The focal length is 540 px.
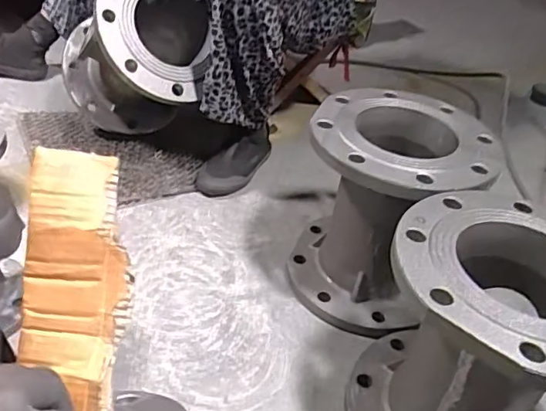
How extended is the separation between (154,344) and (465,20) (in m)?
1.19

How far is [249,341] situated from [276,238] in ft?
0.80

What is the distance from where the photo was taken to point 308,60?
1297mm

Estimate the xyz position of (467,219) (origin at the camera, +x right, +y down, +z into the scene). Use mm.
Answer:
(223, 16, 623)

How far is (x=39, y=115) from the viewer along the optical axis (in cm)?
129.6

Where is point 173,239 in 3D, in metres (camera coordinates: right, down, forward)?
(-0.184, 0.062, 1.009)

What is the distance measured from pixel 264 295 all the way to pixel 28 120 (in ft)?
2.49

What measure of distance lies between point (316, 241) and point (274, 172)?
0.24m

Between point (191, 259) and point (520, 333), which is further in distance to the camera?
point (191, 259)

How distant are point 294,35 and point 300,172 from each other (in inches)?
10.98

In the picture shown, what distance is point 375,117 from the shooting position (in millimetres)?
813

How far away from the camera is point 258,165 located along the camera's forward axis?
1151 mm

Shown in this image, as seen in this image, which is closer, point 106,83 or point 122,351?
point 122,351

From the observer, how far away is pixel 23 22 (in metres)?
1.45

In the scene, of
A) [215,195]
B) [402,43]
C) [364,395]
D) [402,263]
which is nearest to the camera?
[402,263]

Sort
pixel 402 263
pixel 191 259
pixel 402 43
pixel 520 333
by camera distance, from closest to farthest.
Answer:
pixel 520 333, pixel 402 263, pixel 191 259, pixel 402 43

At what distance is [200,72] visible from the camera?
39.73 inches

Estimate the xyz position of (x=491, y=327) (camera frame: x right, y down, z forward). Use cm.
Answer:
(19.9, 11.1, 49.6)

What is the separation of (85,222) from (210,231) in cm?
63.0

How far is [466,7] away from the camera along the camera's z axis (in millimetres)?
1458

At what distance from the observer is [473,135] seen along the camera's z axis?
0.78 meters

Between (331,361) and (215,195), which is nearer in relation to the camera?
(331,361)

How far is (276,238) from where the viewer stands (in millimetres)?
1025
